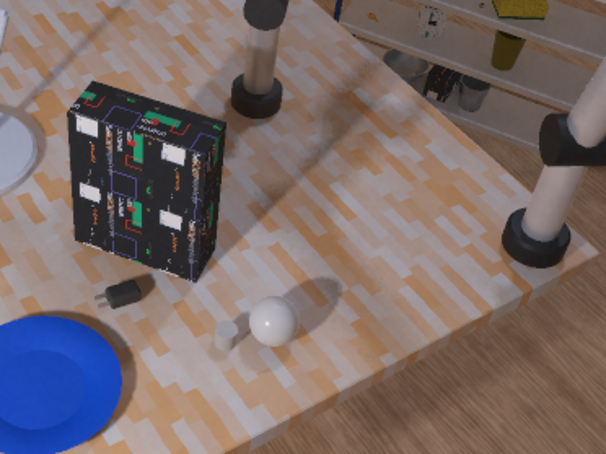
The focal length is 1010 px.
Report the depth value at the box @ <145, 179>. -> 110 cm from the camera.
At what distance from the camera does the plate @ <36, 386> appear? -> Approximately 106 cm.
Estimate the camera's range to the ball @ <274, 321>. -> Somewhere near 111 cm.
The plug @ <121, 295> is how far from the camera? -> Approximately 114 cm.
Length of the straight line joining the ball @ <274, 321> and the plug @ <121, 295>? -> The distance is about 18 cm.
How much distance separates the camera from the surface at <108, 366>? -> Around 108 cm.
